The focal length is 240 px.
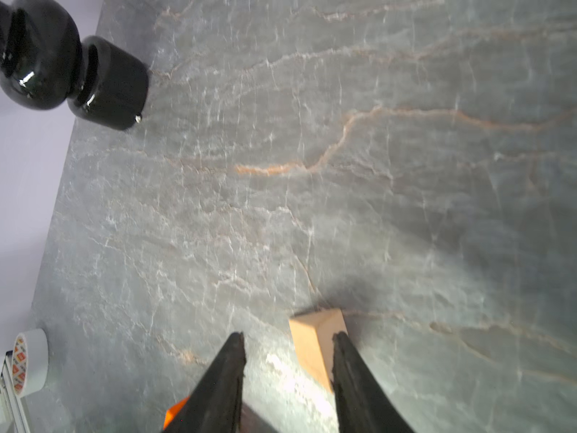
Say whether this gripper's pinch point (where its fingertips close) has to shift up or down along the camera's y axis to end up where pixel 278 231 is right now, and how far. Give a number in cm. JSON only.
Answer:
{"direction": "up", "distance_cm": 3.8}

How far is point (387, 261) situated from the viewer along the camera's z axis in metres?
0.14

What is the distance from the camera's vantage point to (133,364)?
0.27m

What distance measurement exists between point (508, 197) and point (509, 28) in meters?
0.08

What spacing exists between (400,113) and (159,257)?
9.94 inches

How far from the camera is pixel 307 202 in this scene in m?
0.17

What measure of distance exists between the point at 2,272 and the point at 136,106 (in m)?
0.43

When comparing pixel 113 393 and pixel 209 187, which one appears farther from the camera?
pixel 113 393

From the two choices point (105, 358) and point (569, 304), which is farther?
point (105, 358)

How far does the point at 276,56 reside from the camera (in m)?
0.20

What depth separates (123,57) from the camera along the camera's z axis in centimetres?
28.2

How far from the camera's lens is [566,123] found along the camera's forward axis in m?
0.11

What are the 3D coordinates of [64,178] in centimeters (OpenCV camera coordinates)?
(-39.7, -6.4, 42.2)

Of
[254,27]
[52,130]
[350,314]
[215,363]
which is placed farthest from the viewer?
[52,130]

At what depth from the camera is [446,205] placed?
0.13 m

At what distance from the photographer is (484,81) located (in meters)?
0.13

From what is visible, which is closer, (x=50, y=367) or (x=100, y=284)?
(x=100, y=284)

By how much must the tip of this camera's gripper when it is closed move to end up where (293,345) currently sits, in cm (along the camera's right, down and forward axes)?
(0.4, 3.6, 7.6)

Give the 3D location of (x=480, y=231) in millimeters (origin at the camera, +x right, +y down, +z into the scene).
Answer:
(97, 7, 125)

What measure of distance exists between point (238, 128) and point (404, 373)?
7.95 inches

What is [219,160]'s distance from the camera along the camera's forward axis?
0.22 metres

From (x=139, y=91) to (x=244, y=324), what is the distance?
283mm

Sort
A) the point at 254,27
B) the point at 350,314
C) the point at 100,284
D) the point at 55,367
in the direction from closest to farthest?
1. the point at 350,314
2. the point at 254,27
3. the point at 100,284
4. the point at 55,367

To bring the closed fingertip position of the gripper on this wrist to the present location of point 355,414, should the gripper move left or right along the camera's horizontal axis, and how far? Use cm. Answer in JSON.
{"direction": "right", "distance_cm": 1.9}

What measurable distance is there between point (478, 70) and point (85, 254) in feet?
1.55

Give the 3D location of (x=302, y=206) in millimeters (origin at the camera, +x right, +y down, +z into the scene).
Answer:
(10, -7, 175)

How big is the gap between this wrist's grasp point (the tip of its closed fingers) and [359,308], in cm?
7.1
